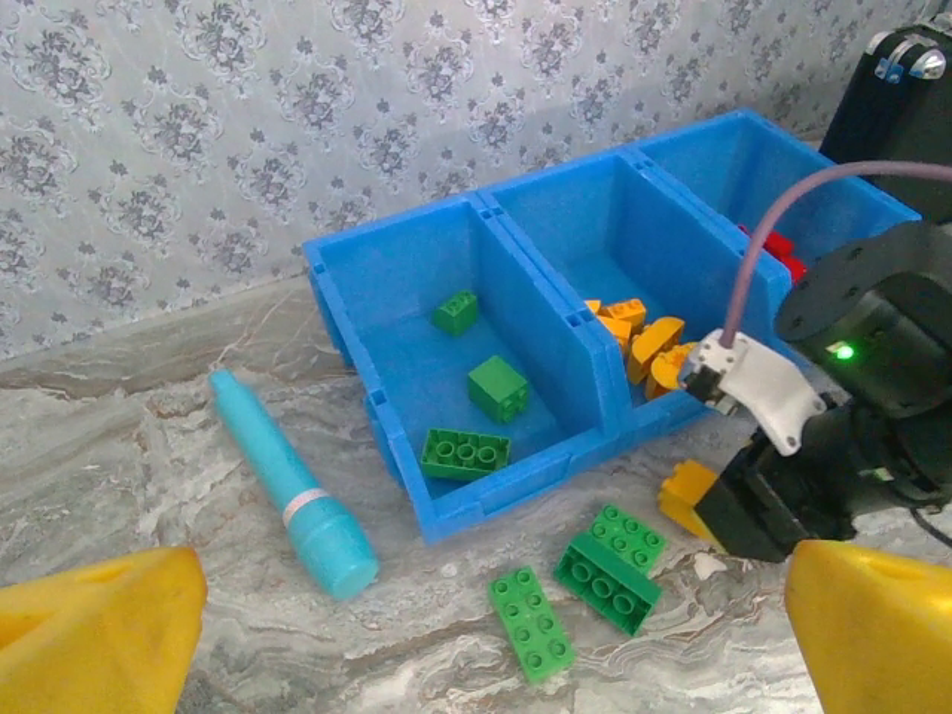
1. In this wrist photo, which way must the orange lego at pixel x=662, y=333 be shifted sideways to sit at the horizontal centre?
Left
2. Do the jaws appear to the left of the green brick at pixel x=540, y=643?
Yes
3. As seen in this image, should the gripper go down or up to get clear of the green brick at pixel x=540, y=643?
Up
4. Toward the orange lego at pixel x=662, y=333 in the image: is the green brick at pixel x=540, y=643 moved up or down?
Up
